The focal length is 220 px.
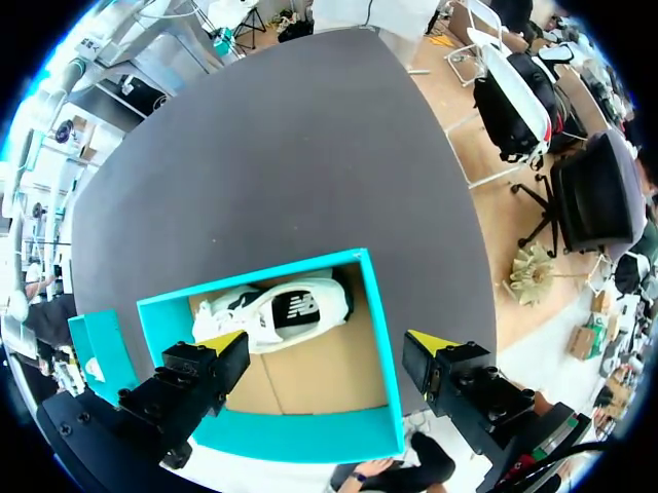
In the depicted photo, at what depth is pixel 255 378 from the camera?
1.178 feet

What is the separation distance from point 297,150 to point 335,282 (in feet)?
0.849

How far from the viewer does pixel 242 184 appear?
387 mm

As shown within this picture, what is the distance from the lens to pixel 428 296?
1.101 feet

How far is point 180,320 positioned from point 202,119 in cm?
48.6

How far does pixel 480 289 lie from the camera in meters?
0.323

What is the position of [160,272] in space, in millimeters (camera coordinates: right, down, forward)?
(-396, 50, 406)

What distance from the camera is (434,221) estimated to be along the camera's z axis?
0.340 meters

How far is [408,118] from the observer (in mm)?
354

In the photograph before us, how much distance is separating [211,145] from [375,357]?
1.826ft

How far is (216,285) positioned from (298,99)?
1.332ft

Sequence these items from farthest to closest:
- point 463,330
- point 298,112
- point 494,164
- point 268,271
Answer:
point 494,164, point 298,112, point 463,330, point 268,271

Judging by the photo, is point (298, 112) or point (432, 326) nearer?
point (432, 326)

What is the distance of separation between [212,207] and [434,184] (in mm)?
430

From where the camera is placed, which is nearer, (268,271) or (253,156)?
(268,271)

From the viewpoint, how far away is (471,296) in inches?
12.78

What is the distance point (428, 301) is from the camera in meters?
0.335

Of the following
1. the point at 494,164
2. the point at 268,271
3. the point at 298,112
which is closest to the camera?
the point at 268,271

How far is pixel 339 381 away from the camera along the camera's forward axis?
339 millimetres

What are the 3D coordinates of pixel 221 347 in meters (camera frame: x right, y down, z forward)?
(-0.048, 0.044, 0.083)

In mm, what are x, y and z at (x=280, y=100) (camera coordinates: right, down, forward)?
(-104, -336, 390)

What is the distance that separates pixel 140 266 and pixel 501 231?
163.3 centimetres

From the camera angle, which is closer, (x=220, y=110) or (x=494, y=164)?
(x=220, y=110)
